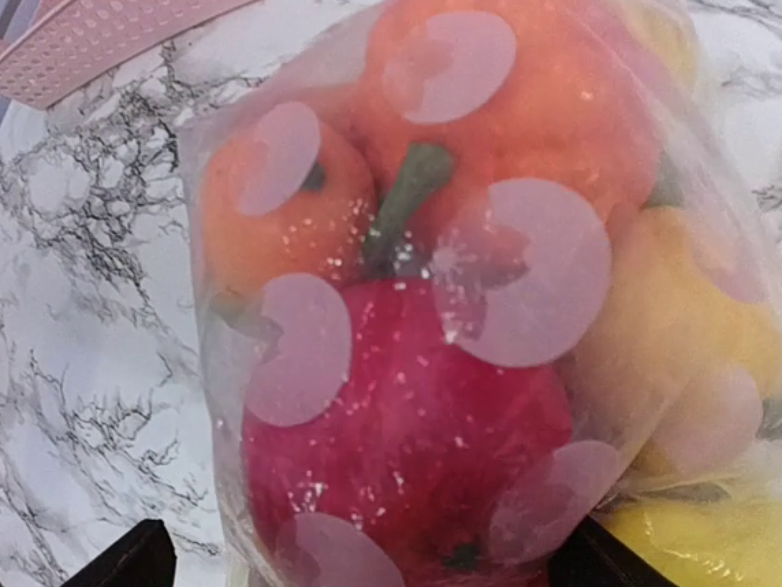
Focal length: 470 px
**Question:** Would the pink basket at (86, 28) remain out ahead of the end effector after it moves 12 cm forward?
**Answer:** Yes

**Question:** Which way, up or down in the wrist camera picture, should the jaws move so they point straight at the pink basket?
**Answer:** Up

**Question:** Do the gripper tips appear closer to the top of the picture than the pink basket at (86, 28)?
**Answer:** No

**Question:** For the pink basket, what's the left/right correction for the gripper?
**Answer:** Left: 19.3 cm

